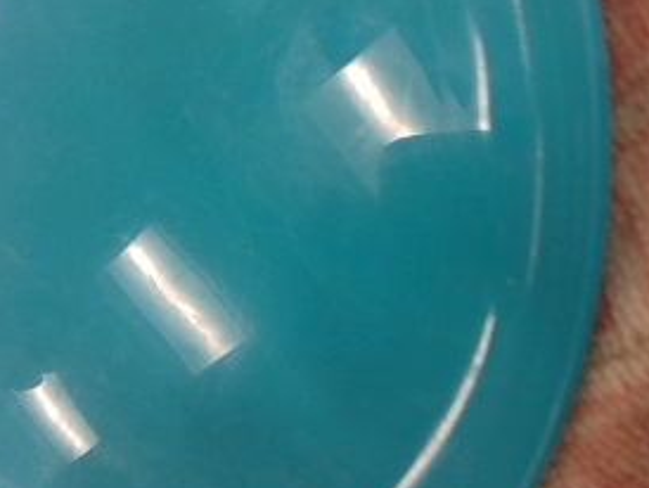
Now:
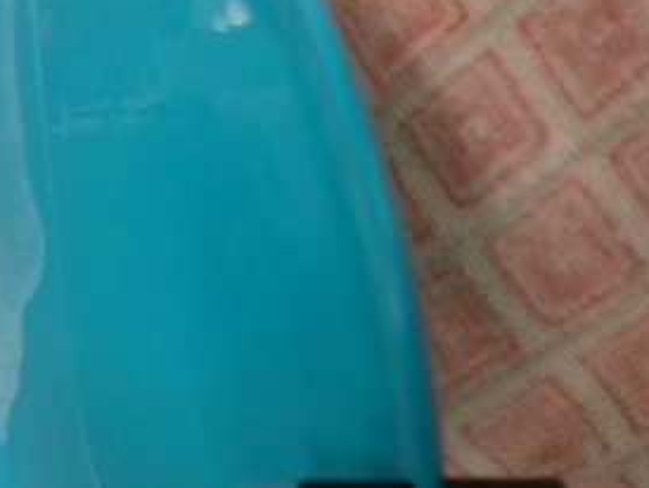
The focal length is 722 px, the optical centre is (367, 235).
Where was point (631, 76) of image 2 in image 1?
out of view
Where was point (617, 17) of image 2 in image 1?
out of view
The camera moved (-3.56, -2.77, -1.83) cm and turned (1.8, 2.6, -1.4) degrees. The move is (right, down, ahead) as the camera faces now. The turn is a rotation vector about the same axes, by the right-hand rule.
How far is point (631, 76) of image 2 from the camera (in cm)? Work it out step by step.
Match in image 1: out of view, so can't triangulate
Depth ~ 9.8 cm
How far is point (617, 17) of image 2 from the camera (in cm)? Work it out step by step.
Match in image 1: out of view, so can't triangulate
Depth ~ 9.8 cm
